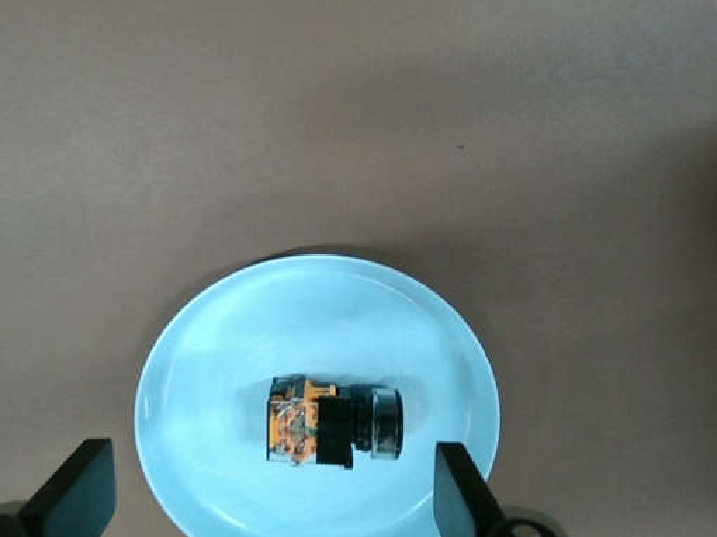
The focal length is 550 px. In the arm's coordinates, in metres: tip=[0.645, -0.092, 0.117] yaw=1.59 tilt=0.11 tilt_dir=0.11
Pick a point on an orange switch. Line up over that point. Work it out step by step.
Orange switch: at (329, 426)
Spot straight below the gripper: (285, 339)
Gap right in the picture ≈ 0.020 m
Gap up in the picture ≈ -0.035 m
Picture right, in the arm's axes = (cos(yaw), sin(yaw)) = (cos(1.59), sin(1.59)) = (-0.019, 1.000)
Picture up, in the arm's axes = (-sin(yaw), cos(yaw)) = (-1.000, -0.019)
Move = gap right × picture right + gap up × picture up = 0.020 × (-0.019, 1.000) + (-0.035) × (-1.000, -0.019) = (0.035, 0.021) m
Target = tip + move = (0.645, -0.092) + (0.035, 0.021) = (0.680, -0.071) m
Length of the move = √(0.035² + 0.021²) = 0.041 m
Lined up before moving (within 0.02 m)? 0.041 ≥ 0.02, so no
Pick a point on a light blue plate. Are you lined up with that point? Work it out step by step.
Light blue plate: at (221, 343)
Spot straight below the gripper: (285, 339)
Gap right in the picture ≈ -0.033 m
Gap up in the picture ≈ -0.001 m
Picture right, in the arm's axes = (cos(yaw), sin(yaw)) = (cos(1.59), sin(1.59)) = (-0.019, 1.000)
Picture up, in the arm's axes = (-sin(yaw), cos(yaw)) = (-1.000, -0.019)
Move = gap right × picture right + gap up × picture up = -0.033 × (-0.019, 1.000) + (-0.001) × (-1.000, -0.019) = (0.002, -0.033) m
Target = tip + move = (0.645, -0.092) + (0.002, -0.033) = (0.647, -0.125) m
Length of the move = √(0.002² + (-0.033)²) = 0.033 m
Lined up (within 0.02 m)? 0.033 ≥ 0.02, so no
